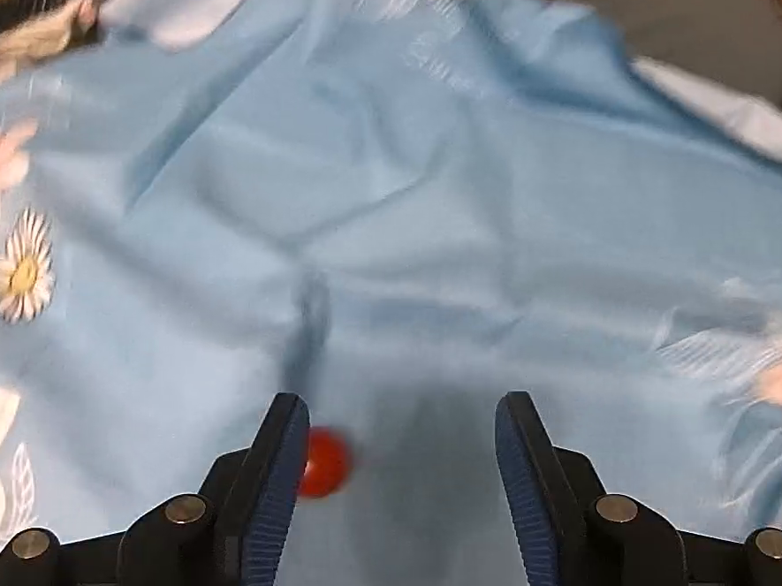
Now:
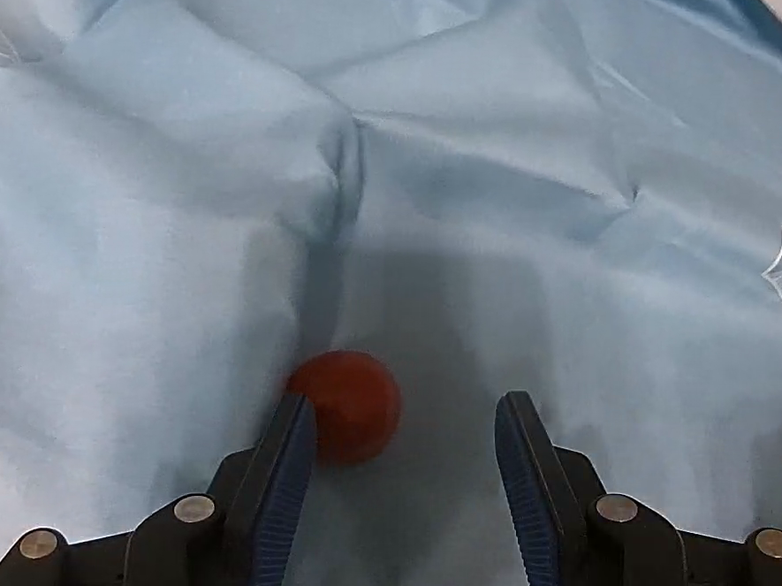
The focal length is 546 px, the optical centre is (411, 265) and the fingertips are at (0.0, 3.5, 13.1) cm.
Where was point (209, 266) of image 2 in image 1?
[225, 380]
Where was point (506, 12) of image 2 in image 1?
[440, 169]
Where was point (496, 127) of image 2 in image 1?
[419, 270]
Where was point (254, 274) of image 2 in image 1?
[252, 384]
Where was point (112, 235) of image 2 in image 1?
[162, 361]
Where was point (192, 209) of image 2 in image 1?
[211, 344]
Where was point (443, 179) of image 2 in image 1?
[381, 313]
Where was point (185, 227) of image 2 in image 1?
[208, 356]
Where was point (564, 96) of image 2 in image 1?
[471, 239]
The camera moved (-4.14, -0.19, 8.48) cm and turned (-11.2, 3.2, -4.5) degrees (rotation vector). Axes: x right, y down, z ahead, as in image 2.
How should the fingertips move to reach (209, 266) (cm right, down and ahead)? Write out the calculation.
In image 1: (225, 380)
Lens distortion: too large to triangulate
Depth: about 13.2 cm
Right of the camera: about -5.1 cm
Down from the camera: about 0.0 cm
From the fingertips = (right, down, depth) - fingertips = (-5.1, 0.0, 13.2) - (0.0, 3.5, 13.1) = (-5.1, -3.5, 0.1) cm
Would closing now pinch that exact spot? no
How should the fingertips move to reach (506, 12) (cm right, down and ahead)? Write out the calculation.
In image 1: (440, 169)
Lens distortion: too large to triangulate
Depth: about 22.5 cm
Right of the camera: about 4.3 cm
Down from the camera: about -11.4 cm
From the fingertips = (right, down, depth) - fingertips = (4.3, -11.4, 22.5) - (0.0, 3.5, 13.1) = (4.3, -14.9, 9.4) cm
Would closing now pinch that exact spot? no
